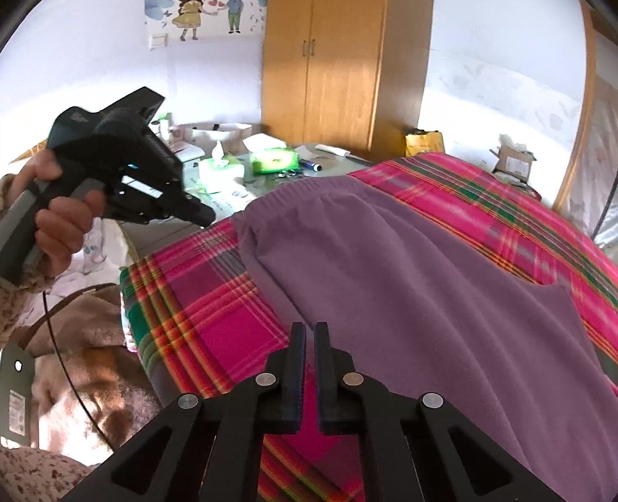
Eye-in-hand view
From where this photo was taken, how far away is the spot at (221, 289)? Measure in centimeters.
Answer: 17.9 cm.
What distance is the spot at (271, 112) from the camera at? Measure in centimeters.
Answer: It's about 138.9 cm away.
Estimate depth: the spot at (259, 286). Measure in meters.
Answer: The spot at (259, 286) sits about 0.180 m away.
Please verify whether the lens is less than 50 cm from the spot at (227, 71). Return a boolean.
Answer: False
